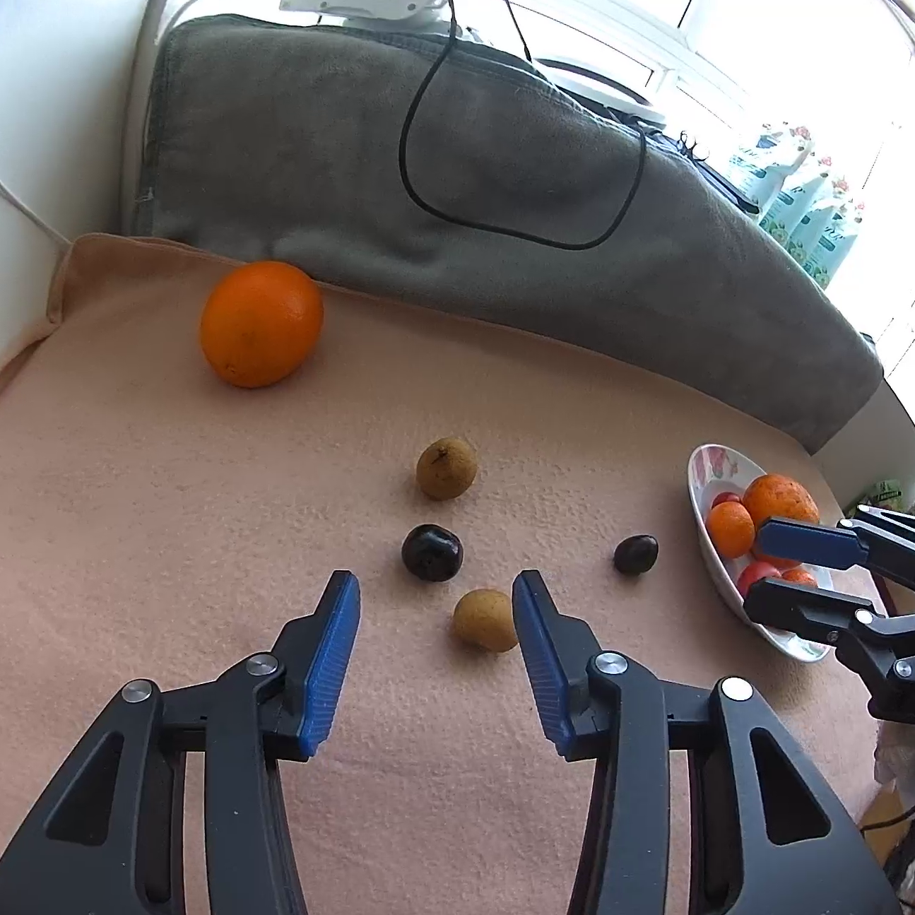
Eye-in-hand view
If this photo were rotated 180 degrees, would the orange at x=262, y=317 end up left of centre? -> no
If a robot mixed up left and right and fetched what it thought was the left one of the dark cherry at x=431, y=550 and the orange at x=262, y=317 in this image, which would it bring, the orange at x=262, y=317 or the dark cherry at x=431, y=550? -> the dark cherry
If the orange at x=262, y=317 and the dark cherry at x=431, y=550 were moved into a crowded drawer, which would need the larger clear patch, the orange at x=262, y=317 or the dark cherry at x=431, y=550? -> the orange
